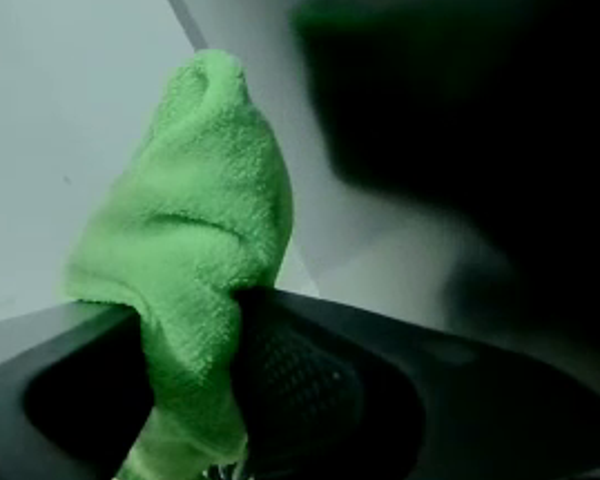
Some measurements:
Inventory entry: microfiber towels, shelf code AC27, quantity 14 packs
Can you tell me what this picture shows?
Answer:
A close-up view of a robot gripper's black fingers pinching a fuzzy green cloth in front of a pale surface, with a large dark shape on the right.
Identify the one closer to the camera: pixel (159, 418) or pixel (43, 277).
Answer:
Pixel (159, 418)
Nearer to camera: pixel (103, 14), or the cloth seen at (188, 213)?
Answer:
The cloth seen at (188, 213)
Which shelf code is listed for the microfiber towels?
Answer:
The listed shelf code is AC27.
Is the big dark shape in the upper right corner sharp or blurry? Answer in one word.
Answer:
Blurry
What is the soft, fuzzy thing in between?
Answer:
The green cloth is between the two black gripper fingers.
